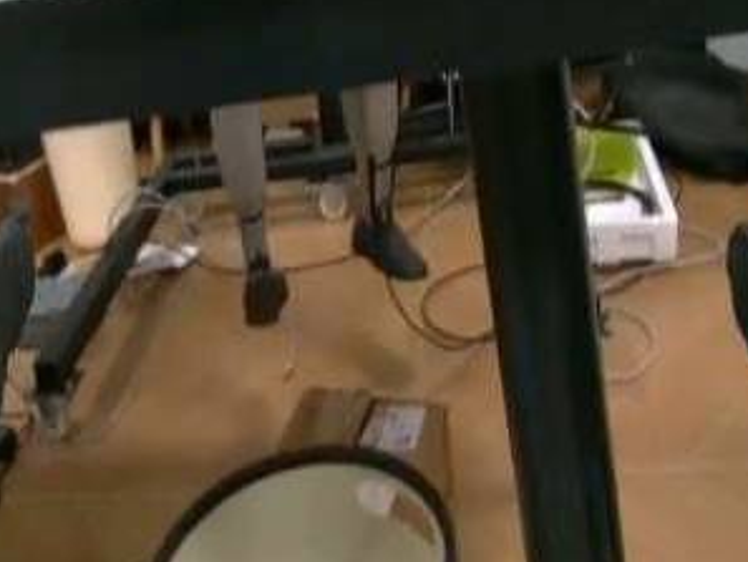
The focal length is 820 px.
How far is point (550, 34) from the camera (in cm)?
26.6
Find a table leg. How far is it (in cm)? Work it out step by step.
Location: (530, 200)
Edges: (512, 430), (605, 418)
Apparent span = sqrt((605 - 512)**2 + (430 - 418)**2) = 94 px
Physical span ~ 4.2 cm
Distance from the camera = focal length * physical span / apparent span = 820 * 4.2 / 94 = 36.6 cm
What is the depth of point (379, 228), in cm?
145.5
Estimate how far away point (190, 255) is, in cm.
204.3
